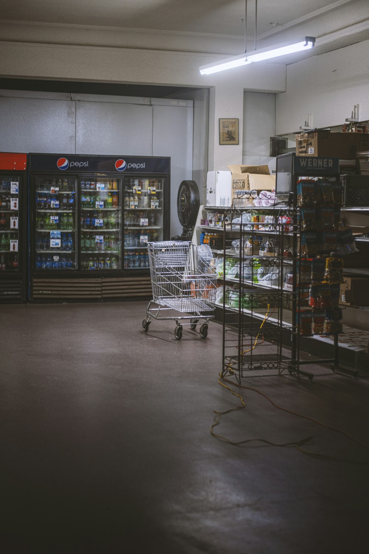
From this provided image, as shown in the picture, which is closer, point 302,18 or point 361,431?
point 361,431

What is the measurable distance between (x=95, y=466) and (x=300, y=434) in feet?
4.47

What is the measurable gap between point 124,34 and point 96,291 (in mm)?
3972

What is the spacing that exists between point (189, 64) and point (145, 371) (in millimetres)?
5792

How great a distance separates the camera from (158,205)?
9.97 meters

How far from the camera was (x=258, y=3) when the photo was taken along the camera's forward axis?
24.6 feet

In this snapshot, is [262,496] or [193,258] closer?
[262,496]

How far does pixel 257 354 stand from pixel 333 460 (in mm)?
2486

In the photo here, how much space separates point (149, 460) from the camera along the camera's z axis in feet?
11.2

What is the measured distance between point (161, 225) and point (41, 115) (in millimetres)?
2629

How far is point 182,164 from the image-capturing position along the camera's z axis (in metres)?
10.5

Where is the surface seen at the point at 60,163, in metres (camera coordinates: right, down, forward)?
(-1.95, -1.79, 9.38)

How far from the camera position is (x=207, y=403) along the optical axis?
4.48 m

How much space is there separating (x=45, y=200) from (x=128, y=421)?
6163 mm

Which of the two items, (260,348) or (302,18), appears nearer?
(260,348)

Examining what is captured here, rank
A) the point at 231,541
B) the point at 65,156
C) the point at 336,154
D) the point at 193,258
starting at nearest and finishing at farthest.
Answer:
1. the point at 231,541
2. the point at 336,154
3. the point at 193,258
4. the point at 65,156

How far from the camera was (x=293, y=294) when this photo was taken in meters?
5.36

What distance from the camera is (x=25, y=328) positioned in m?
7.42

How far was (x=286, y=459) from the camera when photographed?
136 inches

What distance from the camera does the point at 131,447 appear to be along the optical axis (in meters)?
3.60

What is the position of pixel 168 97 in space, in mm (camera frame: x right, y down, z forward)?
(-286, -3274, 10906)

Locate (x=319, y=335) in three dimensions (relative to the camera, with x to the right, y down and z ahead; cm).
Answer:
(125, 54, 554)

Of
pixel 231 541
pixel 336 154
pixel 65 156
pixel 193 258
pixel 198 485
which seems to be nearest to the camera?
pixel 231 541
